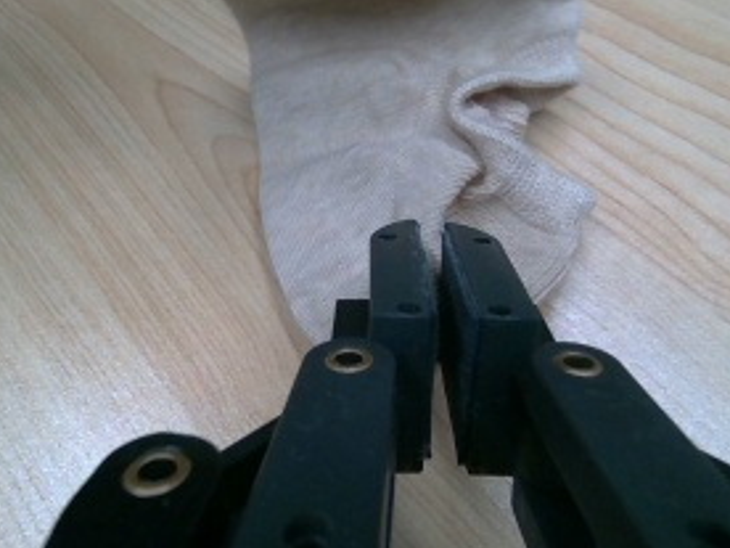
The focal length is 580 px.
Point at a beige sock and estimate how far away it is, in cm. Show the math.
Pixel: (413, 27)
Edge pixels: (261, 134), (577, 73)
Apparent span = √((577 − 261)² + (134 − 73)²) = 322 px
Actual span ≈ 8.3 cm
Distance from the camera = focal length × actual span ÷ apparent span = 580 × 8.3 ÷ 322 = 15.0 cm
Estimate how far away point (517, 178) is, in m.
0.12
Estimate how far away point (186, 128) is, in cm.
15.4
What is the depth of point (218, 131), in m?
0.15
